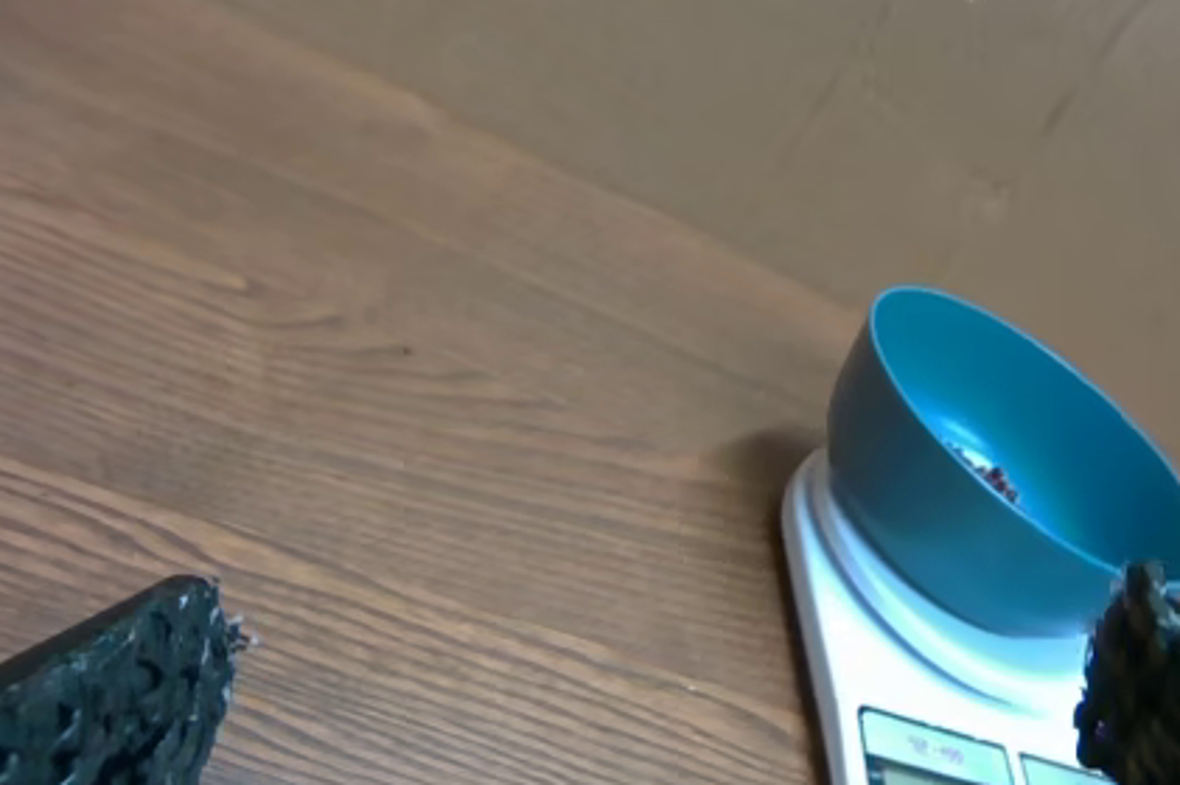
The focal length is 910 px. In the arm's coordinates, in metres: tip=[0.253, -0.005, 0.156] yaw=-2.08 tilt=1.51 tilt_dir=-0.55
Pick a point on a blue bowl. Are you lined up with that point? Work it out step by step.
Blue bowl: at (962, 402)
Where the gripper would land if lowered vertically: below the image
Gap right in the image ~ 0.220 m
Gap up in the image ~ 0.307 m
Image right, in the arm's axes = (cos(yaw), sin(yaw)) = (cos(-2.08), sin(-2.08)) = (-0.487, -0.873)
Image up, in the arm's axes = (-sin(yaw), cos(yaw)) = (0.873, -0.487)
Move = gap right * image right + gap up * image up = 0.220 * (-0.487, -0.873) + 0.307 * (0.873, -0.487) = (0.161, -0.342) m
Target = tip + move = (0.253, -0.005) + (0.161, -0.342) = (0.414, -0.347) m
Length of the move = sqrt(0.161**2 + (-0.342)**2) = 0.378 m
Lined up (within 0.02 m)? 0.378 >= 0.02, so no
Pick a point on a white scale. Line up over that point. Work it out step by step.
White scale: at (943, 696)
Where the gripper would land if lowered vertically: below the image
Gap right in the image ~ 0.194 m
Gap up in the image ~ 0.155 m
Image right, in the arm's axes = (cos(yaw), sin(yaw)) = (cos(-2.08), sin(-2.08)) = (-0.487, -0.873)
Image up, in the arm's axes = (-sin(yaw), cos(yaw)) = (0.873, -0.487)
Move = gap right * image right + gap up * image up = 0.194 * (-0.487, -0.873) + 0.155 * (0.873, -0.487) = (0.041, -0.245) m
Target = tip + move = (0.253, -0.005) + (0.041, -0.245) = (0.294, -0.250) m
Length of the move = sqrt(0.041**2 + (-0.245)**2) = 0.248 m
Lined up before the move (within 0.02 m)? 0.248 >= 0.02, so no
